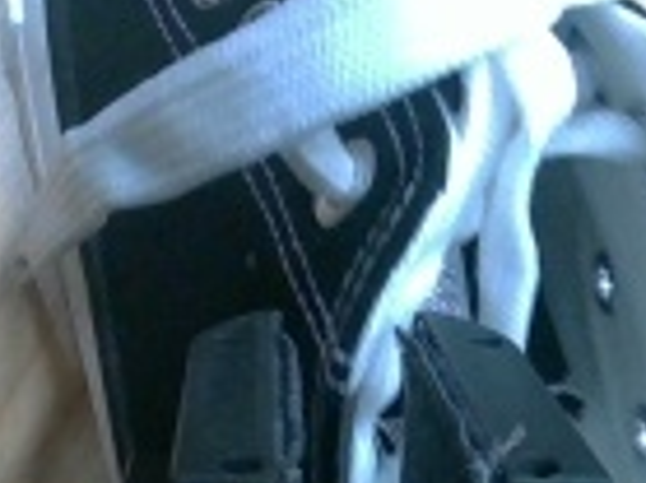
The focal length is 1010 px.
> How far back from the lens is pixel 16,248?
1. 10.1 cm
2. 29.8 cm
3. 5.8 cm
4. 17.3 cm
4
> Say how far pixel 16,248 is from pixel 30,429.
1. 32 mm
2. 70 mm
1
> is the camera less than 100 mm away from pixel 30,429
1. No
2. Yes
1
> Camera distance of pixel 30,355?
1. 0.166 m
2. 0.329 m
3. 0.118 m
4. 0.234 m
1
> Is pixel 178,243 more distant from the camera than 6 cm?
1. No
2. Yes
2
